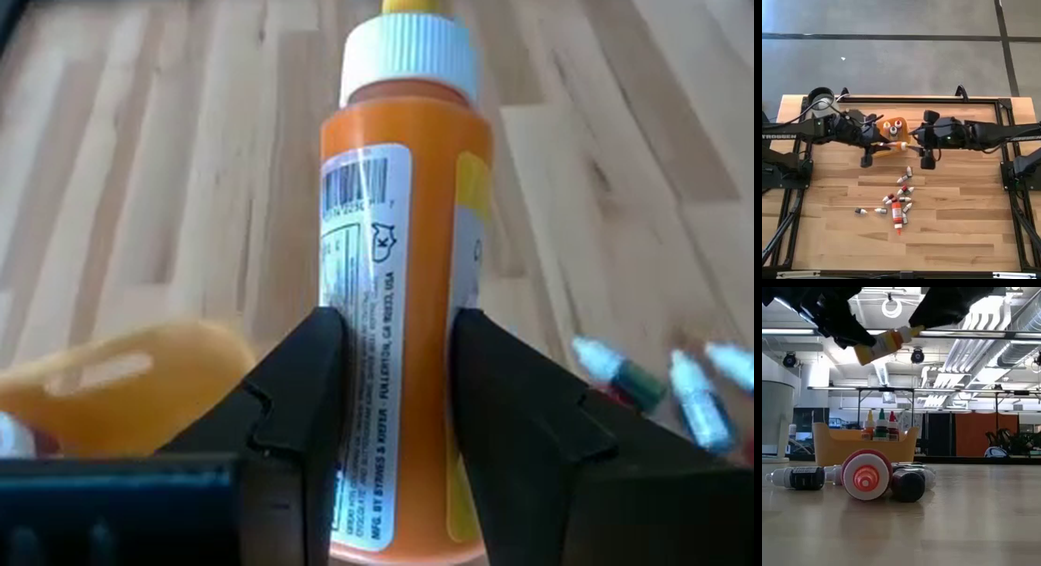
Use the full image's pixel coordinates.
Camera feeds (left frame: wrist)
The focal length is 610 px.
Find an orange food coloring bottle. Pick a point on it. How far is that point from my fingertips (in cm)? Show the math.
Where the fingertips would meet: at (408, 343), depth ≈ 11.0 cm
Orange food coloring bottle: at (406, 231), depth ≈ 10.3 cm
Forward = object depth − fingertip depth = 10.3 − 11.0 = -0.7 cm
Right of the fingertips ≈ -0.1 cm
Down from the fingertips ≈ -2.0 cm
Distance = √(forward² + right² + down²) = √((-0.7)² + (-0.1)² + (-2.0)²) = 2.1 cm
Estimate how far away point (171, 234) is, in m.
0.399
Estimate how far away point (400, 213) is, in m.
0.103
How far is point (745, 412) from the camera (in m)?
0.299
